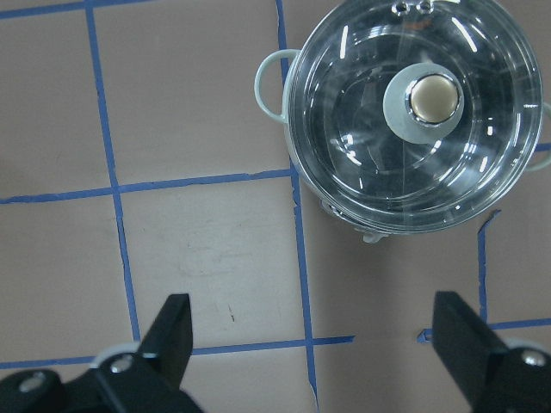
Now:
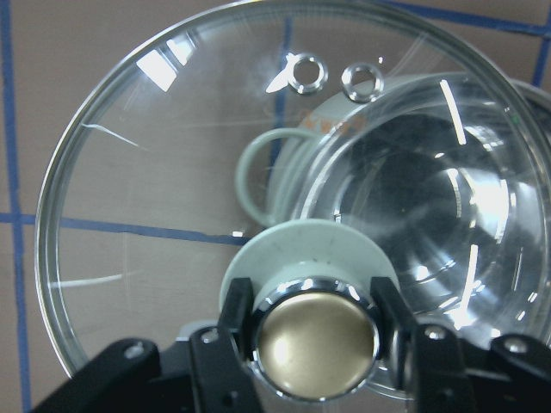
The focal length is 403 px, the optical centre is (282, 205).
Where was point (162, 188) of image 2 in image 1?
[211, 145]
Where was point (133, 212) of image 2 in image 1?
[194, 168]
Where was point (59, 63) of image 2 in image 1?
[129, 73]
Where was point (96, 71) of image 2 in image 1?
[153, 73]
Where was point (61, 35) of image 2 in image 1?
[127, 54]
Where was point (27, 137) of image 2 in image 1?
[114, 129]
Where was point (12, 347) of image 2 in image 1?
[124, 292]
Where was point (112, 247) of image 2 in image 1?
[183, 198]
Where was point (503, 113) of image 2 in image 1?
out of view
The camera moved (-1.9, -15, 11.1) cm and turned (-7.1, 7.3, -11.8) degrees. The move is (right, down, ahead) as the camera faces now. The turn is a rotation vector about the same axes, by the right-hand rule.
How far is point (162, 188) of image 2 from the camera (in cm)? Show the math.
In image 1: (211, 145)
Lens distortion: small
With the camera's turn undone = (211, 145) rotated by (7.1, -7.3, 11.8) degrees = (174, 71)
Disparity in y = 71 - 188 = -117 px
Pixels from centre = 71 - 205 = -134 px
Depth = (focal length * move down - pixels from centre * move ahead) / disparity = (403 * (-15) - (-134) * 11.1) / (-117) = (-6045 - (-1487.4)) / (-117) = -4557.6 / (-117) = 39.0 cm
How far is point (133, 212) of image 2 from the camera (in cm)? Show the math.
In image 1: (194, 168)
Lens distortion: small
With the camera's turn undone = (194, 168) rotated by (7.1, -7.3, 11.8) degrees = (151, 91)
Disparity in y = 91 - 212 = -121 px
Pixels from centre = 91 - 205 = -114 px
Depth = (focal length * move down - pixels from centre * move ahead) / disparity = (403 * (-15) - (-114) * 11.1) / (-121) = (-6045 - (-1265.4)) / (-121) = -4779.6 / (-121) = 39.5 cm
